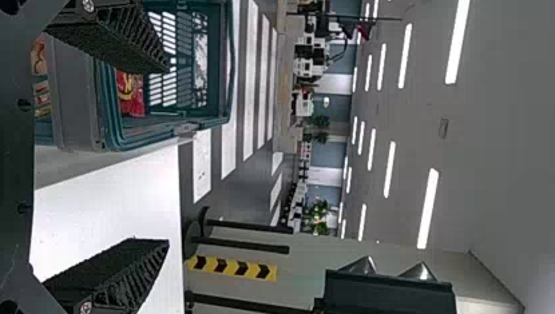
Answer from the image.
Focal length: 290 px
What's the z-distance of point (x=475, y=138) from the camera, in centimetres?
304.5 cm.

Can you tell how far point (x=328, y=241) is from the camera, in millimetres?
3065 mm.

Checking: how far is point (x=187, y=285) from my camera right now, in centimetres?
262.3 cm.

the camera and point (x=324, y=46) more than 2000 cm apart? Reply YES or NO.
NO.

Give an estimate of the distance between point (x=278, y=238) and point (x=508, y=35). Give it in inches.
116.6 in.

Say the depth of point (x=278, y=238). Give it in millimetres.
3137 mm.

